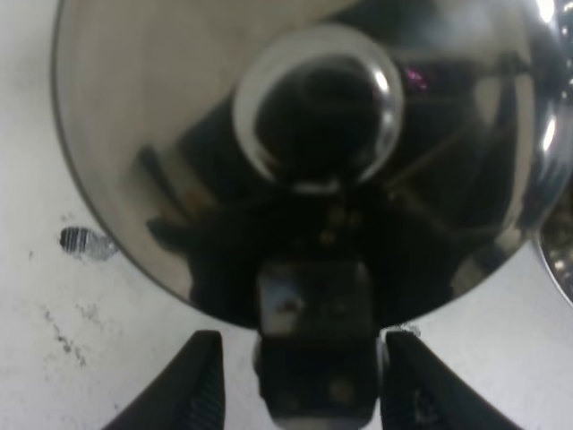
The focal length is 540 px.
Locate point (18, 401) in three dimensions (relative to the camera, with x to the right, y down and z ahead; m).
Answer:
(-0.097, 0.065, 0.194)

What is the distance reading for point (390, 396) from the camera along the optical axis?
114 mm

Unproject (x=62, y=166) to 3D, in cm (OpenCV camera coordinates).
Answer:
(-7.3, -1.7, 17.5)

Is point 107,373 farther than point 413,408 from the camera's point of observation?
Yes

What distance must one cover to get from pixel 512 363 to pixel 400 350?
0.260ft

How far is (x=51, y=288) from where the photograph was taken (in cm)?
18.4

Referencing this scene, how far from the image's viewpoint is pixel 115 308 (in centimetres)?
18.2

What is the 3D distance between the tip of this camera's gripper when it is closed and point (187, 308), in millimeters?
67

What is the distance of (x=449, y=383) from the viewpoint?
95mm

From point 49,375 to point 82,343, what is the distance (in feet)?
0.059

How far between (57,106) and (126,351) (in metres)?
0.083

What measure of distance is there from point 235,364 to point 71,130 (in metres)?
0.090

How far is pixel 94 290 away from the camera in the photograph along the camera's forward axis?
0.182 metres

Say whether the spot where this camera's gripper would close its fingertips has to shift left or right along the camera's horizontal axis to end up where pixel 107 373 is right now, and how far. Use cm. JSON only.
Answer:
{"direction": "left", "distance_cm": 6.6}

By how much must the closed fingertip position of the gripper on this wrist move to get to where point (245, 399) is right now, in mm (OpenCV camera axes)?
(-19, 30, 59)

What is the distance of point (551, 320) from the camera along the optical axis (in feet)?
0.542

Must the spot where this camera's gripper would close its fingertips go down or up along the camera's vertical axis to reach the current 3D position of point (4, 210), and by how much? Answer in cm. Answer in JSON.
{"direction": "up", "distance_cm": 3.3}

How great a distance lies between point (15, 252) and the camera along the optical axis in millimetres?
183

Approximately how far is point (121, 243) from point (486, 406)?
0.122 meters

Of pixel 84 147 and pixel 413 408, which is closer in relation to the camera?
pixel 413 408

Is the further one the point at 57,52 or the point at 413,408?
the point at 57,52

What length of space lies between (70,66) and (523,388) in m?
0.169

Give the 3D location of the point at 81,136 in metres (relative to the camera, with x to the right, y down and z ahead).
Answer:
(-0.063, -0.025, 0.164)

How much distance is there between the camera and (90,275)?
0.181 m

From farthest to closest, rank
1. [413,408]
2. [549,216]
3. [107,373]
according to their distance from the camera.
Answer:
[107,373] > [549,216] > [413,408]

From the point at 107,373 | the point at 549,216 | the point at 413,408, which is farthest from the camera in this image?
the point at 107,373

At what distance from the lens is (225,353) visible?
18.0 centimetres
